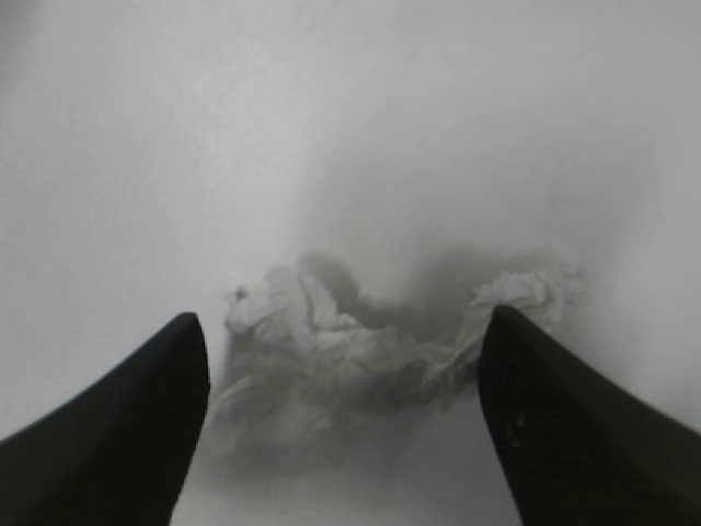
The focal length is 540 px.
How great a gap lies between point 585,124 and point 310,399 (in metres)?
0.100

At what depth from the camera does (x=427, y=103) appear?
13.8 cm

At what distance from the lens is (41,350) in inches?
5.66

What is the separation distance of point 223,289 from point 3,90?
7.5 centimetres

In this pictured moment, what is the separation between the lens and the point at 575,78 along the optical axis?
0.140 m

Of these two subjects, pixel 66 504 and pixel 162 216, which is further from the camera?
pixel 162 216

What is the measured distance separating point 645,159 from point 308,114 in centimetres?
9.0

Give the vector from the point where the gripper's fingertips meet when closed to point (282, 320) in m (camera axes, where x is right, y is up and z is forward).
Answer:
(-0.016, 0.006, 0.012)

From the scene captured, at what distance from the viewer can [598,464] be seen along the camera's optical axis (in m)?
0.072

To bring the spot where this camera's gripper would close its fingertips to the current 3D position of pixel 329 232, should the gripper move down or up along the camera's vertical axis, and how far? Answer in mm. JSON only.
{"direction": "up", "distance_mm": 28}

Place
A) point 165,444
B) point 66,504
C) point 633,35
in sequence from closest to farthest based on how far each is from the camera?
point 66,504, point 165,444, point 633,35

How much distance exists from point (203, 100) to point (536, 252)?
0.313 feet

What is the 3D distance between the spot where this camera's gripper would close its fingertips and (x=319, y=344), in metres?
0.013

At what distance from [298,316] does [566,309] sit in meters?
0.073

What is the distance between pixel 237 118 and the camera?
139mm

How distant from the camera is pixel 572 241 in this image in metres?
0.144

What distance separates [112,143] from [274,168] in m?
0.042

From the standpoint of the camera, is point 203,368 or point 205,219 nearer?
point 203,368

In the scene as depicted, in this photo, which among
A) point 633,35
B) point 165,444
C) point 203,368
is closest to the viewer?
point 165,444

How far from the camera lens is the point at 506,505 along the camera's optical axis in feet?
0.496

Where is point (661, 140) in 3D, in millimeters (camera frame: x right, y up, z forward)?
(81, 27, 143)

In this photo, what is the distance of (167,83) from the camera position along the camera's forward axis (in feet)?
0.451

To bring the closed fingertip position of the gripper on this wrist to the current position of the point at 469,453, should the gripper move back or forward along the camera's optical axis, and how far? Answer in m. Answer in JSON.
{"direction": "forward", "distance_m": 0.027}

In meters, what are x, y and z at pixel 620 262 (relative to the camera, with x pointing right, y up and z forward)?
(0.072, -0.005, 0.146)

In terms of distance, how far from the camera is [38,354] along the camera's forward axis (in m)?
0.144

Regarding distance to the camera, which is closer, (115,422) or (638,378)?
(115,422)

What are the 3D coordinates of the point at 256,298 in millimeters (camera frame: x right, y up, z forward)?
(-25, -14, 138)
